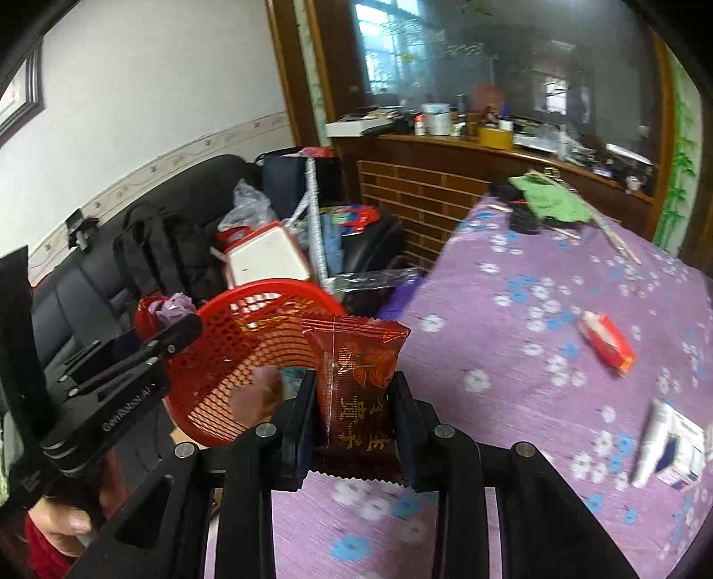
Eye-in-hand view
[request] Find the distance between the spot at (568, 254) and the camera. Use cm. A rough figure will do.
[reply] 35
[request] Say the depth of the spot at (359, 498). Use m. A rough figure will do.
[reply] 0.17
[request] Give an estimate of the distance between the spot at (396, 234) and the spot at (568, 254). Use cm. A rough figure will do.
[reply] 71
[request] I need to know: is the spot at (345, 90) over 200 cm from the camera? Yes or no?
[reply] No
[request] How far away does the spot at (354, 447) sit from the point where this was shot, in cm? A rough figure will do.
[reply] 9
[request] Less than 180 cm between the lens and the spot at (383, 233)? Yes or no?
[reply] Yes
